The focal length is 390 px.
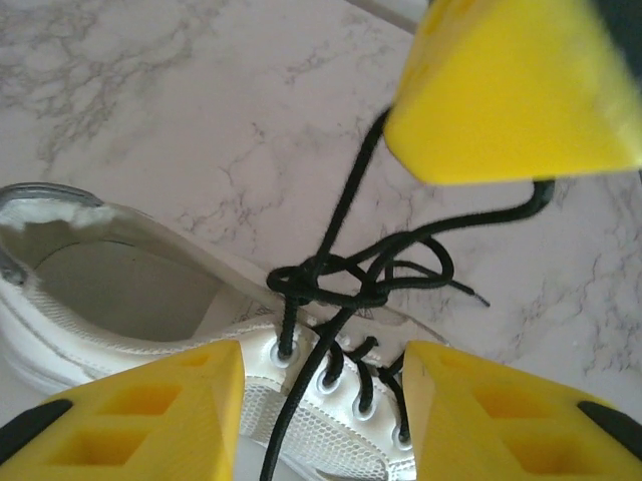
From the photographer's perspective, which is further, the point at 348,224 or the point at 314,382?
the point at 348,224

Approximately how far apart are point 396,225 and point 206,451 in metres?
0.225

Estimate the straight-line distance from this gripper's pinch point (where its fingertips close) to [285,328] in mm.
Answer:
25

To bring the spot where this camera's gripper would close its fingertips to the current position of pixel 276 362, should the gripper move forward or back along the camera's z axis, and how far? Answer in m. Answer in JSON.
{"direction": "forward", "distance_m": 0.024}

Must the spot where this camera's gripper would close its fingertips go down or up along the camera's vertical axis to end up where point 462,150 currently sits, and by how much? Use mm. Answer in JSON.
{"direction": "up", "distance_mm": 45}

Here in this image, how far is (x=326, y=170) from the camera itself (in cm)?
28.7

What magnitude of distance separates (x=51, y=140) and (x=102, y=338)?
176mm

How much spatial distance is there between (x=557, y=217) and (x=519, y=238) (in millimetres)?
60

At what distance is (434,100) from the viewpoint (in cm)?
6.2

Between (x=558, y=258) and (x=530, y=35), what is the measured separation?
30.4 centimetres

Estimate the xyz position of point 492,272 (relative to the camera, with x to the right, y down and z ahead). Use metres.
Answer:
(0.122, 0.023, 0.276)

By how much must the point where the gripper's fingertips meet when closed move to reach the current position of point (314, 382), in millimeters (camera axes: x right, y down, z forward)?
(-3, 16, 30)

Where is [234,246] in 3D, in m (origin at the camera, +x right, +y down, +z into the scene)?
(-0.050, 0.004, 0.229)

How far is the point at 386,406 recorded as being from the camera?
136 millimetres

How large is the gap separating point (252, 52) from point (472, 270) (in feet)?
0.856

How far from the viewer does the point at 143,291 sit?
7.73 inches

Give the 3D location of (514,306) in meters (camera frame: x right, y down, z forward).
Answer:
(0.131, 0.045, 0.264)

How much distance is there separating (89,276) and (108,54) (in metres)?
0.193

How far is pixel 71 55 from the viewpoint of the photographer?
0.922ft

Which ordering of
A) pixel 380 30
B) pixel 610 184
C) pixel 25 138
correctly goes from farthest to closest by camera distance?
pixel 380 30, pixel 610 184, pixel 25 138

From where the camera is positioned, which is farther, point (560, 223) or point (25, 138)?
point (560, 223)

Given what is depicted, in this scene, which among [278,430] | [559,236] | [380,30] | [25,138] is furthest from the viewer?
[380,30]

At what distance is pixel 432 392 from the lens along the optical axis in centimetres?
7.3

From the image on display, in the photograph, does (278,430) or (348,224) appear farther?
(348,224)

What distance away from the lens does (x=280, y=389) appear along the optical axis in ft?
0.395

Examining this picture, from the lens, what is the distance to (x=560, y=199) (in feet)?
1.150

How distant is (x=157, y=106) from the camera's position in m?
0.276
